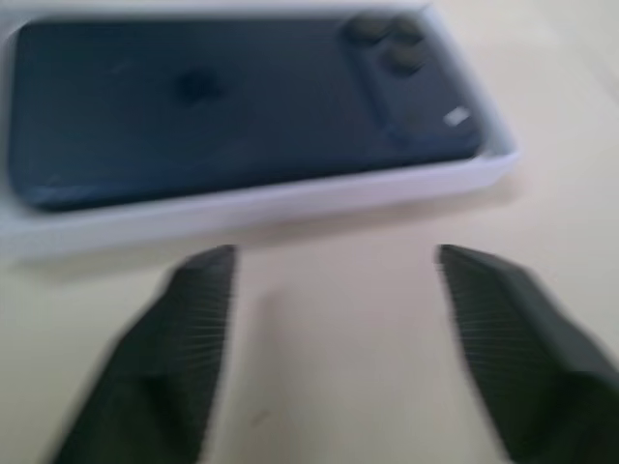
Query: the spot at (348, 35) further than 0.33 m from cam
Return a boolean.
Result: False
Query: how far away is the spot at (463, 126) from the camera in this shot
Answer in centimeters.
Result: 13.7 cm.
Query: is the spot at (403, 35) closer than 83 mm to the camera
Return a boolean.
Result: False
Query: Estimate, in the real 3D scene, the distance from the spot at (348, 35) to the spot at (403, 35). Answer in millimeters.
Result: 24 mm.
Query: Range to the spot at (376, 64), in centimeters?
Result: 14.3 cm.
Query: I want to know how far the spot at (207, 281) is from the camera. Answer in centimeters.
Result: 7.7 cm.
